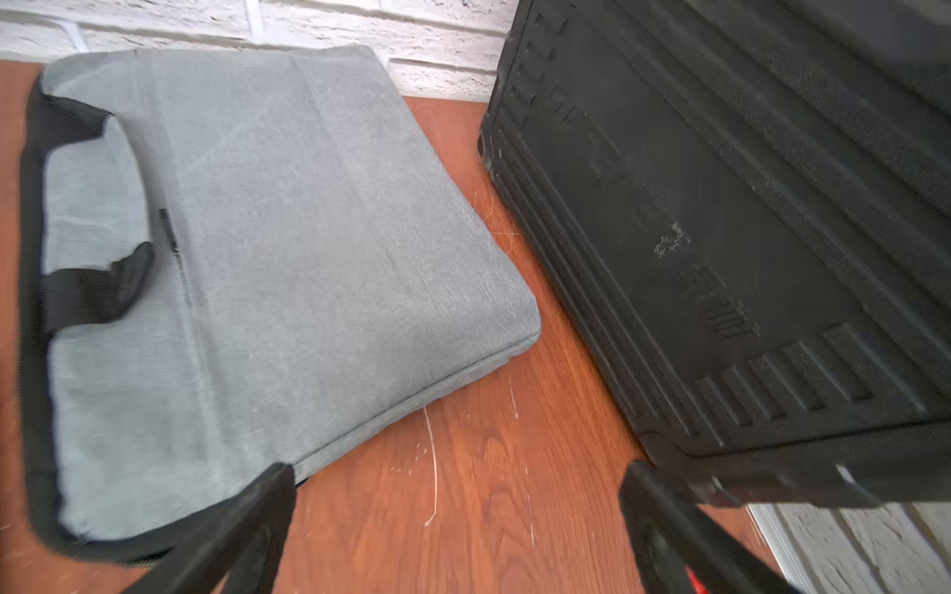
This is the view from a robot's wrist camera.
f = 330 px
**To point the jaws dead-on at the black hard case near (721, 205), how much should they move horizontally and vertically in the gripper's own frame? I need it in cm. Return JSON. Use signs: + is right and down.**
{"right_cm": 13.0, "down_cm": -5.0}

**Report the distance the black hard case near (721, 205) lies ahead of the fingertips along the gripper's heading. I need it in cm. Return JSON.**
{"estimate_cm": 11.1}

